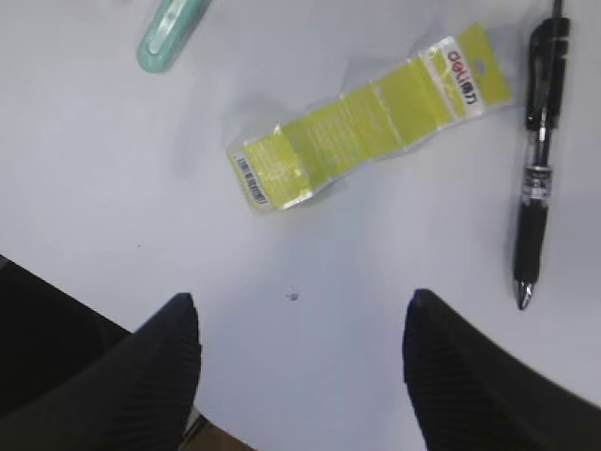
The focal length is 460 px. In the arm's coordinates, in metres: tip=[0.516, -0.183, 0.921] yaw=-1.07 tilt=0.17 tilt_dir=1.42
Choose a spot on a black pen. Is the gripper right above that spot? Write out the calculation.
Black pen: at (535, 178)
Spot straight below the gripper: (324, 186)
Error right in the image: about 0.099 m
Error up in the image: about 0.006 m
Image right, in the arm's axes = (cos(yaw), sin(yaw)) = (cos(-1.07), sin(-1.07)) = (0.480, -0.877)
Image up, in the arm's axes = (-sin(yaw), cos(yaw)) = (0.877, 0.480)
Move = error right * image right + error up * image up = 0.099 * (0.480, -0.877) + 0.006 * (0.877, 0.480) = (0.053, -0.084) m
Goal = tip + move = (0.516, -0.183) + (0.053, -0.084) = (0.569, -0.267) m
Distance to move = sqrt(0.053^2 + (-0.084)^2) = 0.099 m
Lined up (within 0.02 m)? 0.099 >= 0.02, so no
